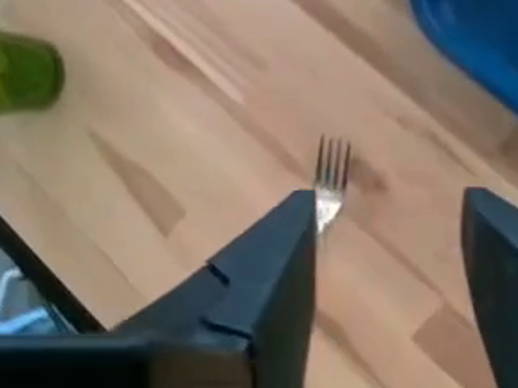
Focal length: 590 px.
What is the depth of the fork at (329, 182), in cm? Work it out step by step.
Real span ≈ 6.9 cm
Opposite edges: (323, 231), (336, 138)
Apparent span = √((336 - 323)² + (231 - 138)²) = 94 px
Depth = focal length · real span / apparent span = 590 · 6.9 / 94 = 43.3 cm
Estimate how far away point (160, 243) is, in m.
0.476
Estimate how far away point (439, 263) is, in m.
0.413
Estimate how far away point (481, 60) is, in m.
0.386
